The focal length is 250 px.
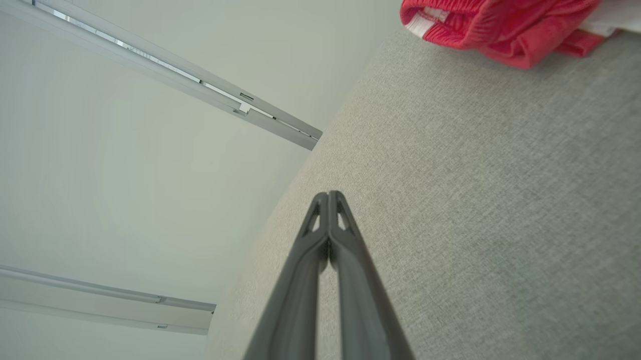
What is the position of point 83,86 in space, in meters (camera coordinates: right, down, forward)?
(-0.558, -0.218, 0.553)

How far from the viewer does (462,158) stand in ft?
0.536

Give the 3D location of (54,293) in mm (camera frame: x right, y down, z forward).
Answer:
(-1000, 427, 868)

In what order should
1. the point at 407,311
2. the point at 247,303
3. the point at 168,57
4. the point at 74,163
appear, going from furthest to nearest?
the point at 74,163, the point at 168,57, the point at 247,303, the point at 407,311

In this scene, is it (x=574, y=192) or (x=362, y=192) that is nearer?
(x=574, y=192)

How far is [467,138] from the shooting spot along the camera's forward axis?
0.543 feet

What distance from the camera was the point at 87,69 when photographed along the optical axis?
53.3 centimetres

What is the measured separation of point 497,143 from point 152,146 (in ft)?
2.561

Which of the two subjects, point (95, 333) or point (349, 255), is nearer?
point (349, 255)

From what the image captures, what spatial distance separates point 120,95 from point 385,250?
2.340 ft

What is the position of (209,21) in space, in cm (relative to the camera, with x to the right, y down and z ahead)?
(-25.1, -35.2, 53.9)

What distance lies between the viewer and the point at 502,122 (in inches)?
5.86

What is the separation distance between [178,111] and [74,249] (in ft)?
2.245

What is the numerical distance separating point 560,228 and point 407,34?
0.870 feet

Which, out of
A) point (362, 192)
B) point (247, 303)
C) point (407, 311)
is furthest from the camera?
point (247, 303)

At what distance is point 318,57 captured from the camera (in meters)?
0.633

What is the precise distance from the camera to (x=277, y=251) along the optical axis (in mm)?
379

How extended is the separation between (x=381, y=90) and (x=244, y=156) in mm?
560

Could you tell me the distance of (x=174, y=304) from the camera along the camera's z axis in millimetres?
1125

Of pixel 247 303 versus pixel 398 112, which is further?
pixel 247 303

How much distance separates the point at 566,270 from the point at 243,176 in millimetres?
775

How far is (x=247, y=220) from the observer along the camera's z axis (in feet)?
2.968

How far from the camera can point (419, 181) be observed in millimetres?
186
